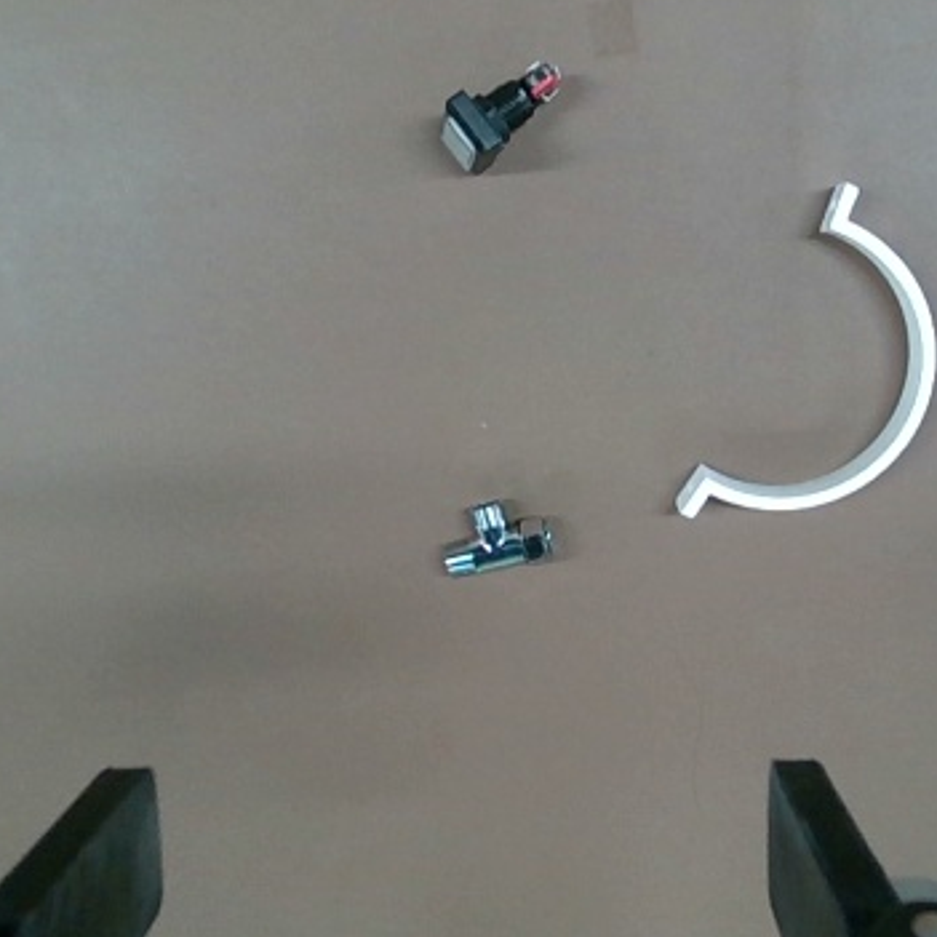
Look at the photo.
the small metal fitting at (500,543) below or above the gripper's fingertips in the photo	above
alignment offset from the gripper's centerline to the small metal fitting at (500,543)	0.9 cm left, 5.3 cm down
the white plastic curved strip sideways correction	10.2 cm right
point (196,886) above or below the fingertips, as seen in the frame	below
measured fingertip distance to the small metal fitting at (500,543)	40.1 cm
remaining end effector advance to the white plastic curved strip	39.2 cm
